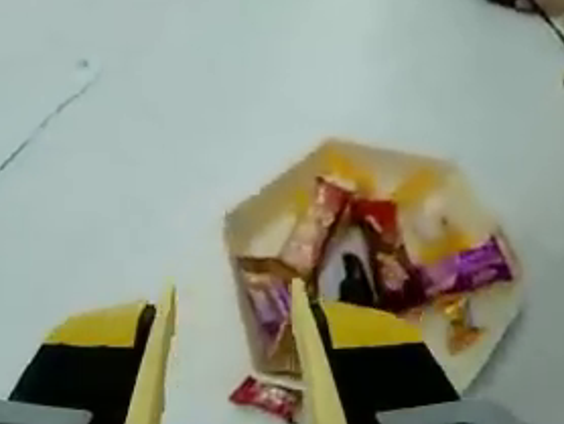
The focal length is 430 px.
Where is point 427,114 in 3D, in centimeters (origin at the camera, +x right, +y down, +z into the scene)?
(14.8, -9.2, 40.8)

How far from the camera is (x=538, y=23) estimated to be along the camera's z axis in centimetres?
53.6

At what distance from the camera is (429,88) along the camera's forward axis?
17.08 inches

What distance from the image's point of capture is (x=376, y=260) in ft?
0.94

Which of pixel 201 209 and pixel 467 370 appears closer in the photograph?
pixel 467 370

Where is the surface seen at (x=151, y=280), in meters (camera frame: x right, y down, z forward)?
(-0.093, 0.053, 0.301)

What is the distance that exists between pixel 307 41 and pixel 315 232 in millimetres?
292

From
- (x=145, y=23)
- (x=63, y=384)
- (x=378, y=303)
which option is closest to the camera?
(x=63, y=384)

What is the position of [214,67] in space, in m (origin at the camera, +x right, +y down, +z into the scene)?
(-0.074, -0.159, 0.453)

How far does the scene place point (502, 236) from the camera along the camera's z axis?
28.7 cm

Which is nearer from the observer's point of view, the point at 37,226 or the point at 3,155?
the point at 37,226

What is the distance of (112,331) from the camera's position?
0.09m

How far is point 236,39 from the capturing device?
48.8 centimetres

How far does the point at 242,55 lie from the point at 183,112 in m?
0.11

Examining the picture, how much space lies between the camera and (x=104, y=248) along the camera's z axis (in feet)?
1.03

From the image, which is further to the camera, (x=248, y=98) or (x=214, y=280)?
(x=248, y=98)

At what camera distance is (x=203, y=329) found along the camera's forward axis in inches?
11.08

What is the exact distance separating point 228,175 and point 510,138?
11.12 inches

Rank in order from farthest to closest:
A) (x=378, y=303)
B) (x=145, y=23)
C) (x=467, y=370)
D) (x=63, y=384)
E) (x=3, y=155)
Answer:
(x=145, y=23)
(x=3, y=155)
(x=378, y=303)
(x=467, y=370)
(x=63, y=384)

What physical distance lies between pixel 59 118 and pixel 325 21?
35.0 centimetres

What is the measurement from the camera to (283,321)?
0.26 m

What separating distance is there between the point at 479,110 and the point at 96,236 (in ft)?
1.28

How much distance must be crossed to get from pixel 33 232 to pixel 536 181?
452 millimetres
